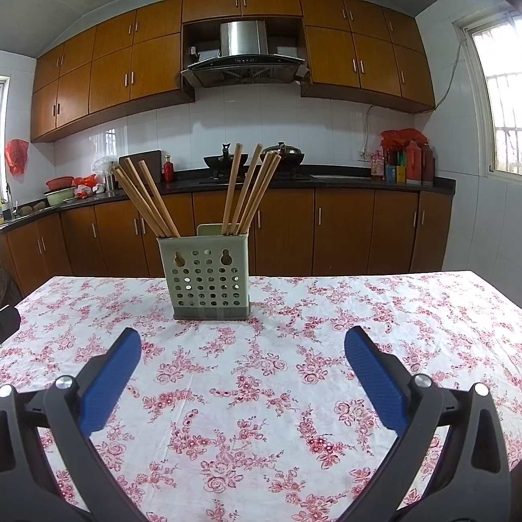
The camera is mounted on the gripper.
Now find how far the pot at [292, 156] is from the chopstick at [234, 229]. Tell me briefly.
I get 138.9 centimeters.
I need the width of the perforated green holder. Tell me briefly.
Around 12.6 centimeters across.
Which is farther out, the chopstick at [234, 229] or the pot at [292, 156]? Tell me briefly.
The pot is more distant.
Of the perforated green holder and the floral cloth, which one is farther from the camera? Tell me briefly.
The perforated green holder sits farther back.
